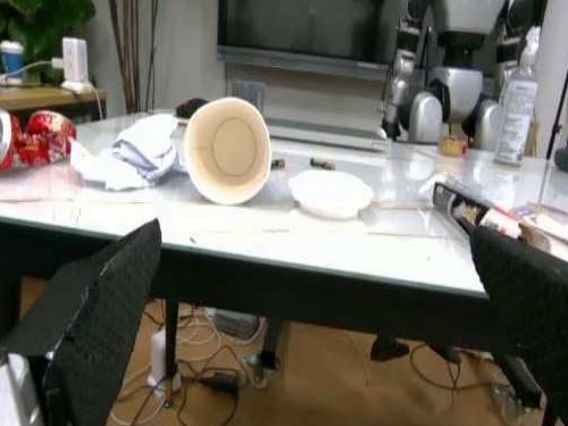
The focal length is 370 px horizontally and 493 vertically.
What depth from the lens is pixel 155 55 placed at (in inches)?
105.97

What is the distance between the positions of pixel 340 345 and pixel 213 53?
180.0 cm

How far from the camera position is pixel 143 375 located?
137.4 centimetres

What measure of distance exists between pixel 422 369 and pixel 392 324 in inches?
57.84

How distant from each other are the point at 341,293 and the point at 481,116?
3.422 feet

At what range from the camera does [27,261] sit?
1.075 ft

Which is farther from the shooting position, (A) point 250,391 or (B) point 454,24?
(A) point 250,391

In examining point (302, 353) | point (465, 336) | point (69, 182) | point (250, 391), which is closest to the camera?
point (465, 336)

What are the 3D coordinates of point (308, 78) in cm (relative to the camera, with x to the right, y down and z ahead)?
(17.5, -70.6, 260.9)

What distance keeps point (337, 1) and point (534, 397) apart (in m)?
1.930

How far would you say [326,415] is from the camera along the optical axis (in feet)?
4.328

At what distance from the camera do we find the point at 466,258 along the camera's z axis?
1.092 ft

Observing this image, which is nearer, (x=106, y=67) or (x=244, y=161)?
(x=244, y=161)

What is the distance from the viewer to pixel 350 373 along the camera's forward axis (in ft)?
5.044

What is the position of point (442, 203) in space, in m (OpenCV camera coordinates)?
(0.188, -0.008, 0.436)

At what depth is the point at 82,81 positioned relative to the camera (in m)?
1.590

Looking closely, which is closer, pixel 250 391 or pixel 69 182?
pixel 69 182

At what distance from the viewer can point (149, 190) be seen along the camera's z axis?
0.405 m

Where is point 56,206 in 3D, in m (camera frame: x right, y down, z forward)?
(-0.212, -0.005, 0.337)

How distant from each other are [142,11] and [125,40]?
29.9 cm

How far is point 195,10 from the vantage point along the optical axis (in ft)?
8.547

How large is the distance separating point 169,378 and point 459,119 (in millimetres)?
1126

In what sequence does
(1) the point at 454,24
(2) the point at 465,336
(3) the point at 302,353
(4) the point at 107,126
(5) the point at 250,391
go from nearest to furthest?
1. (2) the point at 465,336
2. (4) the point at 107,126
3. (1) the point at 454,24
4. (5) the point at 250,391
5. (3) the point at 302,353
